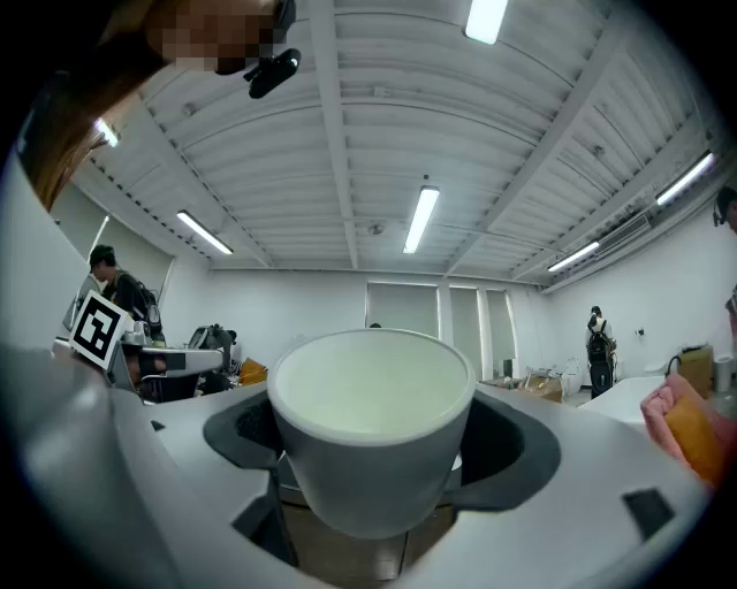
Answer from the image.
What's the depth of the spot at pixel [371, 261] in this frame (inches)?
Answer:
The camera is 152.3 in from the spot at pixel [371, 261].
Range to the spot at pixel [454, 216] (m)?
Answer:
Looks like 2.436 m.
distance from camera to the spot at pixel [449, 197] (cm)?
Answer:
209.0 cm.
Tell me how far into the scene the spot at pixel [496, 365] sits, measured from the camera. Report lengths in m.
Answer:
The camera is 3.637 m from the spot at pixel [496, 365].
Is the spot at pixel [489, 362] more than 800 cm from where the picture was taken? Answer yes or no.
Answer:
No.
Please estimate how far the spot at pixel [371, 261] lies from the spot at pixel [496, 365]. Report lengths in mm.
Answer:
Roughly 4032 mm.
